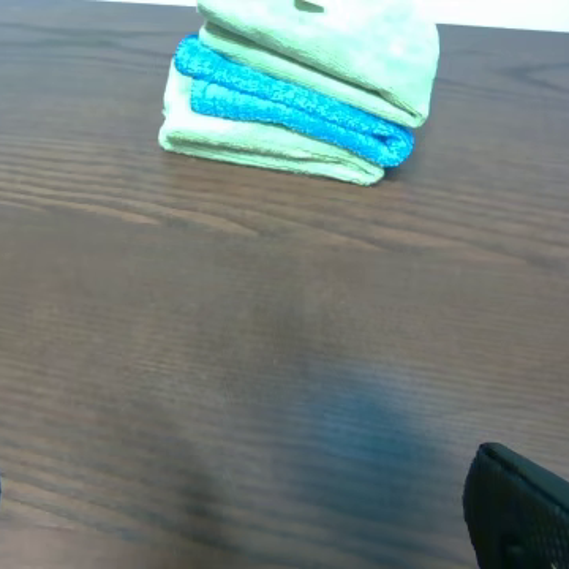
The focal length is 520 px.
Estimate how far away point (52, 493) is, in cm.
21.4
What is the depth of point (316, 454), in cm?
22.5
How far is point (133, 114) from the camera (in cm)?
41.0
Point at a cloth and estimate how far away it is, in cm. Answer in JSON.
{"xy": [234, 94], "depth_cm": 32.1}
